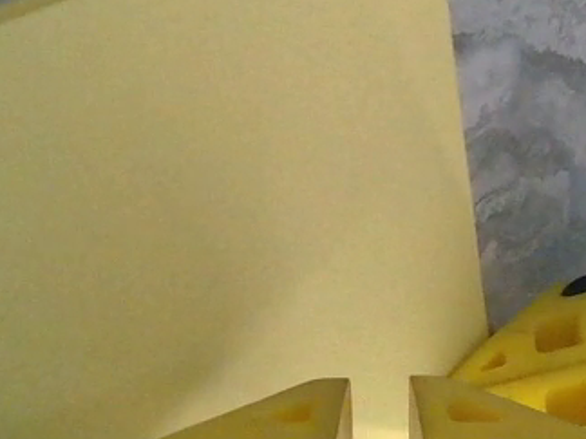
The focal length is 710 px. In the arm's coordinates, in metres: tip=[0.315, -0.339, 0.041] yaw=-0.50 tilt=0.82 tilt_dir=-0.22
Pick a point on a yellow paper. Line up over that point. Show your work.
Yellow paper: pixel (138, 201)
Spot straight below the gripper: (261, 349)
Offset right in the image ≈ -0.019 m
Offset up in the image ≈ 0.028 m
Image right, in the arm's axes = (cos(yaw), sin(yaw)) = (cos(-0.50), sin(-0.50)) = (0.878, -0.479)
Image up, in the arm's axes = (-sin(yaw), cos(yaw)) = (0.479, 0.878)
Move = offset right × image right + offset up × image up = -0.019 × (0.878, -0.479) + 0.028 × (0.479, 0.878) = (-0.003, 0.034) m
Target = tip + move = (0.315, -0.339) + (-0.003, 0.034) = (0.312, -0.305) m
Distance to move = √((-0.003)² + 0.034²) = 0.034 m
Lined up before the move (within 0.02 m)? 0.034 ≥ 0.02, so no
